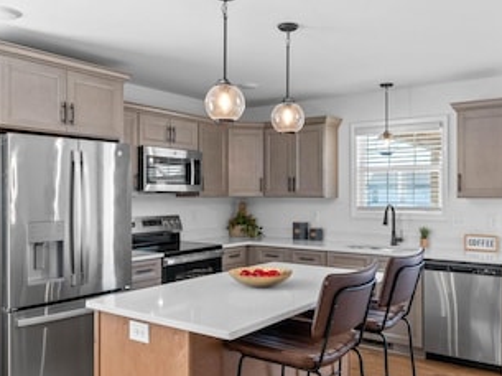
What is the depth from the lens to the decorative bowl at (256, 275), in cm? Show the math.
Edges: (229, 275), (291, 275)
Real size across the view ~ 32.6 cm
Apparent size = 291 - 229 = 62 px
Focal length ~ 530 px
Distance from the camera = focal length * real size / apparent size = 530 * 32.6 / 62 = 278.7 cm
